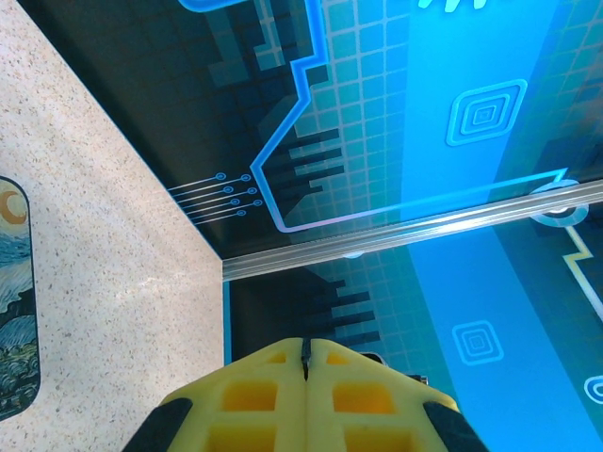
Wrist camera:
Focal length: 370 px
Estimate the distance from the camera to the spot at pixel (293, 399). Use centimetres.
6.3 cm.
I'm trying to figure out if the spot at pixel (34, 427) or the spot at pixel (559, 409) is closer to the camera. Which?
The spot at pixel (34, 427).
Find the distance between the spot at pixel (542, 422) and the camera. Use centimetres.
60.2 cm.
Out of the spot at pixel (121, 387) and the spot at pixel (315, 328), which one is the farther away?
The spot at pixel (315, 328).
